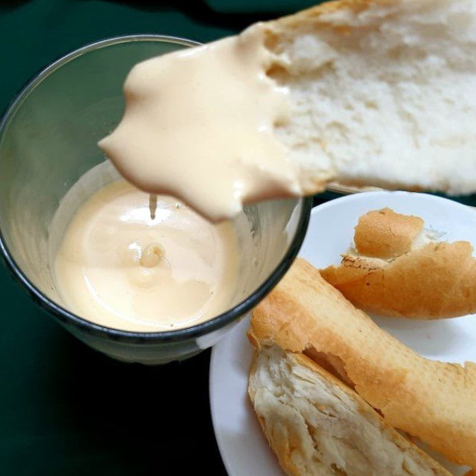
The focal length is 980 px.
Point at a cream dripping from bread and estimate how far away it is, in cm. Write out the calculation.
Location: (205, 128)
Edge pixels: (123, 117), (285, 147)
Size in pixels = sqrt((285 - 123)^2 + (147 - 117)^2) = 165 px
True size: about 3.7 cm
Depth = focal length * true size / size in pixels = 980 * 3.7 / 165 = 22.0 cm
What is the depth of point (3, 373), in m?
0.323
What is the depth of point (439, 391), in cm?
30.2
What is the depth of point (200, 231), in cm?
31.0
